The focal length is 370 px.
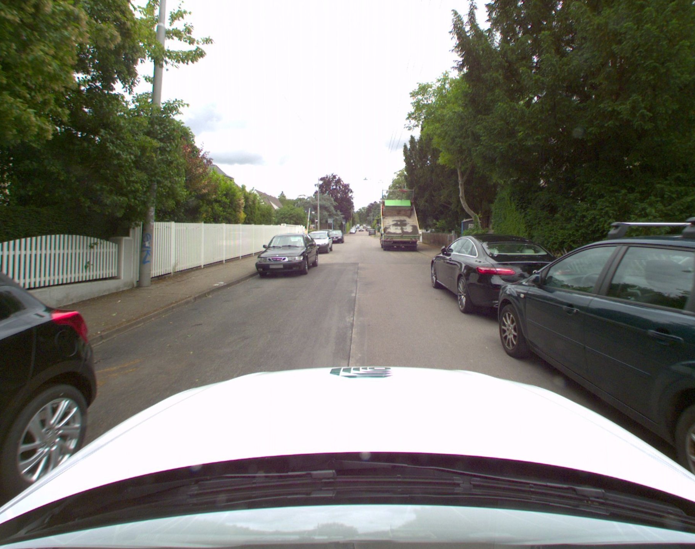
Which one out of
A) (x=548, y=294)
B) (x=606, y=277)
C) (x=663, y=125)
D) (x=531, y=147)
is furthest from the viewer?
(x=531, y=147)

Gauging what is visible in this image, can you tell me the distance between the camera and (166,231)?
36.4 feet

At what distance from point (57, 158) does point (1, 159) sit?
0.90 metres

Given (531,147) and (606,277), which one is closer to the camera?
(606,277)

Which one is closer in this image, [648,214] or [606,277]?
[606,277]

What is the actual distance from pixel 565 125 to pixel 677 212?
3.39 m

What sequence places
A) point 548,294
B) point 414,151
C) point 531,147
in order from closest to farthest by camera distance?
point 548,294
point 531,147
point 414,151

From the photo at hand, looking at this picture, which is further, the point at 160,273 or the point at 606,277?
the point at 160,273

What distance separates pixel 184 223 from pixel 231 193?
340 centimetres

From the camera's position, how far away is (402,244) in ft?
81.2

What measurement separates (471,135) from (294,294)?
7374mm

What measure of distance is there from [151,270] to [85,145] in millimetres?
3470

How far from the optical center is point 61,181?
24.3 feet

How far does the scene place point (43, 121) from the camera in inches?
179

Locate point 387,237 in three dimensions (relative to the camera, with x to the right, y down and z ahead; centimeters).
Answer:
(268, -248, 2442)

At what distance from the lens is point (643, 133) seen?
29.6 feet

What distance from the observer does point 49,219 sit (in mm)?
7400

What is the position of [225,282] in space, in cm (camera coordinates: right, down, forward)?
(-347, 19, 1081)

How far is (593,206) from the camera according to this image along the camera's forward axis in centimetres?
979

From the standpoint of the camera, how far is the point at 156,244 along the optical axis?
10566mm

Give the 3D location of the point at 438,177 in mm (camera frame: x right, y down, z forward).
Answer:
(6596, -6943, 26070)

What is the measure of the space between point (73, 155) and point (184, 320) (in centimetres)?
426

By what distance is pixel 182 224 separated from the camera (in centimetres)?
1207
